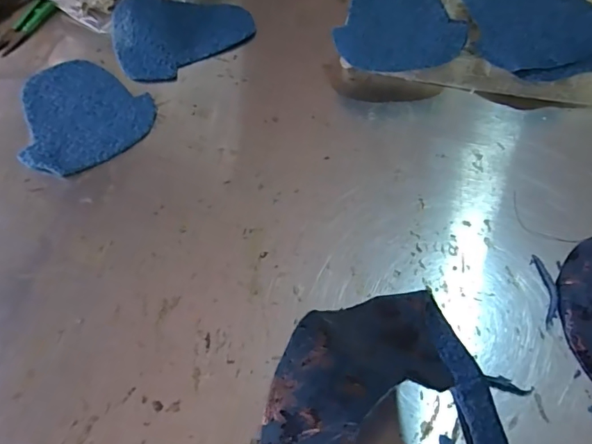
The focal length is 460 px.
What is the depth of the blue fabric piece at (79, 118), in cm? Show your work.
Opposite edges: (23, 112), (156, 112)
Physical size ≈ 13.6 cm
Size in pixels = 156 - 23 = 133 px
Distance from the camera = focal length · physical size / size in pixels = 460 · 13.6 / 133 = 47.0 cm
